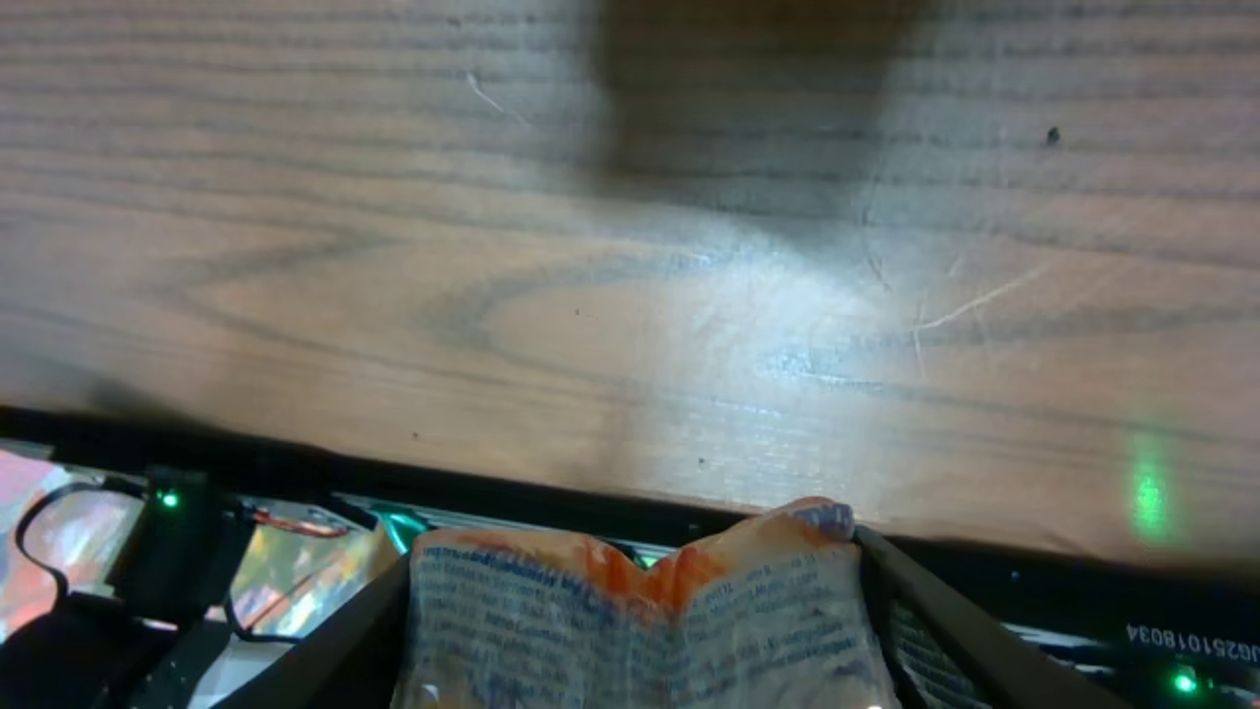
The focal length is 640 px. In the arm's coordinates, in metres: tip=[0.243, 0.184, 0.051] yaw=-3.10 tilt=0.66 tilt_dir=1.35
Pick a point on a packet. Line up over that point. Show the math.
Packet: at (640, 615)
Where the gripper would land: (689, 251)
Error right in the image: about 0.003 m
Error up in the image: about 0.012 m (as if seen from straight overhead; perspective puts the point's pixel below the landing spot)
Image right, in the arm's axes = (cos(yaw), sin(yaw)) = (cos(-3.10), sin(-3.10)) = (-0.999, -0.042)
Image up, in the arm's axes = (-sin(yaw), cos(yaw)) = (0.042, -0.999)
Move = error right * image right + error up * image up = 0.003 * (-0.999, -0.042) + 0.012 * (0.042, -0.999) = (-0.002, -0.012) m
Goal = tip + move = (0.243, 0.184) + (-0.002, -0.012) = (0.241, 0.172) m
Distance to move = sqrt((-0.002)^2 + (-0.012)^2) = 0.012 m
Already lined up (within 0.02 m)? 0.012 < 0.02, so yes
